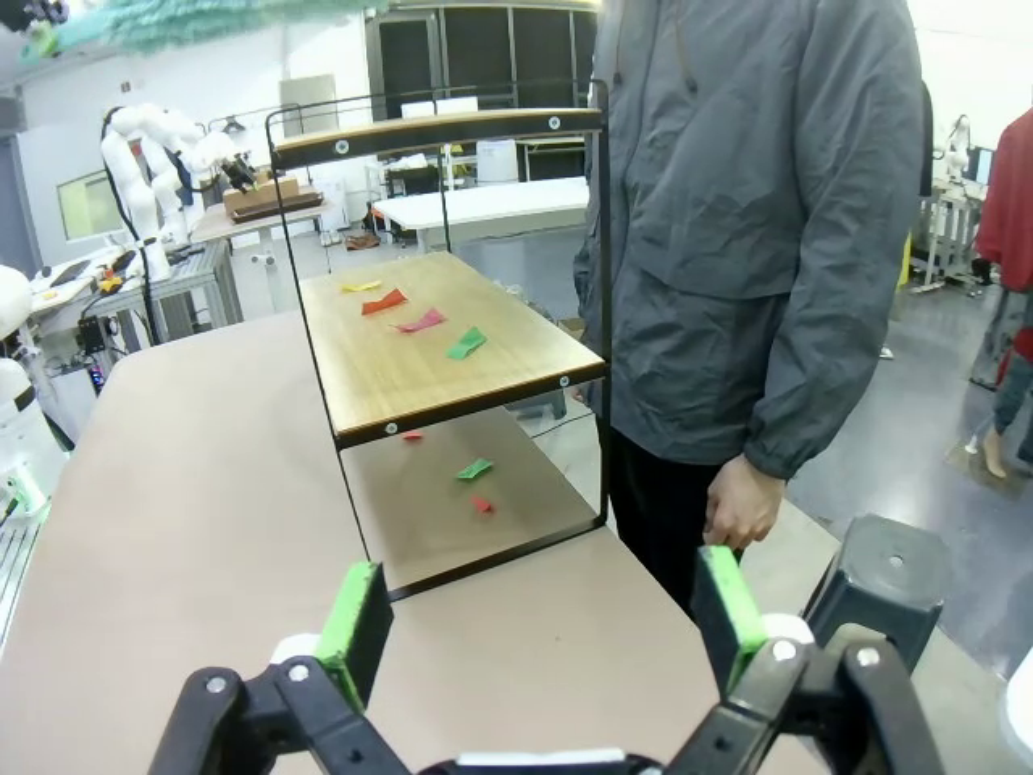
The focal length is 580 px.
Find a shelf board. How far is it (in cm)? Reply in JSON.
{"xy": [384, 378], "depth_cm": 43.4}
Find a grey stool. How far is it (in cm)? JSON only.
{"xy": [883, 585], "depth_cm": 90.3}
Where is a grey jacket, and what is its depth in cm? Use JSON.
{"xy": [765, 117], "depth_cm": 42.0}
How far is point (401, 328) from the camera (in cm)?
51.8
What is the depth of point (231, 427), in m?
0.70
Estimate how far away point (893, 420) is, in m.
2.05
